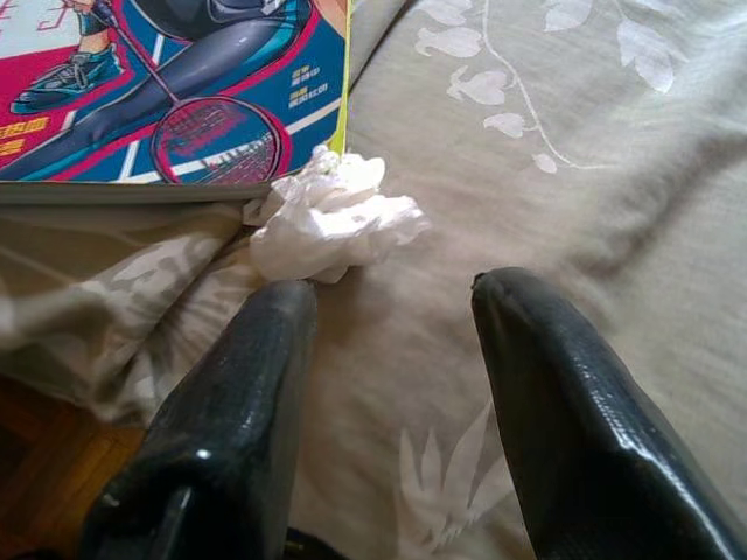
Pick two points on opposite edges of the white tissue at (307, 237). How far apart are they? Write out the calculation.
Actual span ≈ 4.8 cm
Edge pixels: (261, 273), (382, 180)
Apparent span = √((382 − 261)² + (273 − 180)²) = 153 px
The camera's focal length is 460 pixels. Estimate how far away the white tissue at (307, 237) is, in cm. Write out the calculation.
Distance = focal length × actual span / apparent span = 460 × 4.8 / 153 = 14.4 cm
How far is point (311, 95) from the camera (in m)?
0.16
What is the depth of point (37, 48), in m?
0.16
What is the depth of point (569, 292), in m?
0.14
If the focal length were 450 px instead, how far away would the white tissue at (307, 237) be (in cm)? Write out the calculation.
Distance = focal length × actual span / apparent span = 450 × 4.8 / 153 = 14.1 cm
